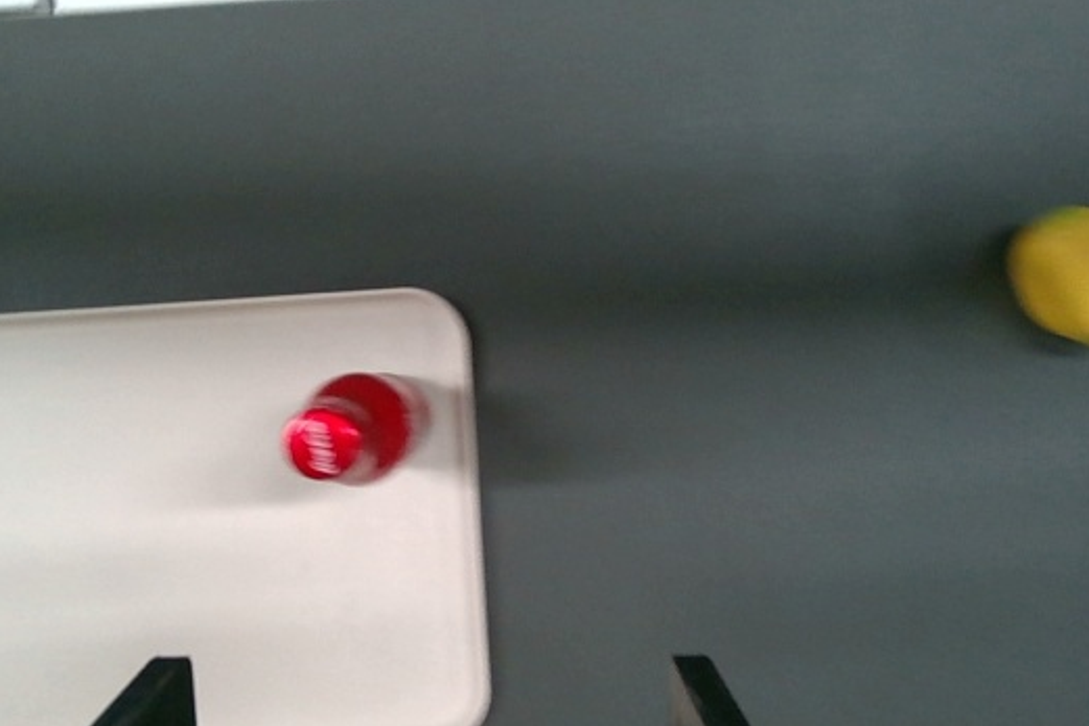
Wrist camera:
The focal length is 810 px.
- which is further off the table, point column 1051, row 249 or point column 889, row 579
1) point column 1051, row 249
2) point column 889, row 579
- 1
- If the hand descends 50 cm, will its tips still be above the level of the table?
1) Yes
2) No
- 2
